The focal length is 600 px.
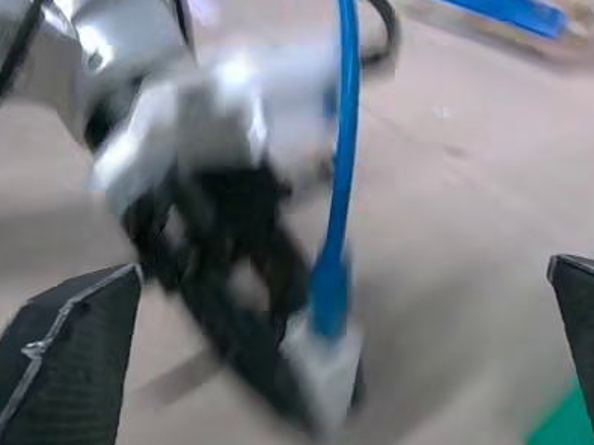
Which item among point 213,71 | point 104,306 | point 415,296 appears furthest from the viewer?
point 415,296

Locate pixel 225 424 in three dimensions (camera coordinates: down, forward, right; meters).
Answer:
(0.073, 0.216, -0.026)

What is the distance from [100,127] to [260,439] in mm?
130

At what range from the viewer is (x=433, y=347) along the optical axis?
25.1 cm

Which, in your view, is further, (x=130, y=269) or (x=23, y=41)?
(x=23, y=41)

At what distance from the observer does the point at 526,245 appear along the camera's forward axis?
306mm

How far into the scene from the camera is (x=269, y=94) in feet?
0.612

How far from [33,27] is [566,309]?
7.78 inches

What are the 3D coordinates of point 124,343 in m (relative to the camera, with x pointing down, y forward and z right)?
(0.019, 0.091, -0.027)

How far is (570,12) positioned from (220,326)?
370mm

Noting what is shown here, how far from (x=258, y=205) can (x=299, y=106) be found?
0.037 meters

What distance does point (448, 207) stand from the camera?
1.070ft

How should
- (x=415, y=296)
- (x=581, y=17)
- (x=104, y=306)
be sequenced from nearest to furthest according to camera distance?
1. (x=104, y=306)
2. (x=415, y=296)
3. (x=581, y=17)

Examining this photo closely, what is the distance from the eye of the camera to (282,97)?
0.189m

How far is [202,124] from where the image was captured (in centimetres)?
19.1

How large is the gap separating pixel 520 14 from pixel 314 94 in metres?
0.330

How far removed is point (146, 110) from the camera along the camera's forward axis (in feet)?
0.621

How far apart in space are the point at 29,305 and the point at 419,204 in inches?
10.61

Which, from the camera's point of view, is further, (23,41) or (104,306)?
(23,41)

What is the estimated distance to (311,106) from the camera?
196mm

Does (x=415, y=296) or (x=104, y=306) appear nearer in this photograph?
(x=104, y=306)

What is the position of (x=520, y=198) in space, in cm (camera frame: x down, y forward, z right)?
(-1.4, 33.7, 12.7)

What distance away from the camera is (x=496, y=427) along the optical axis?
0.226m
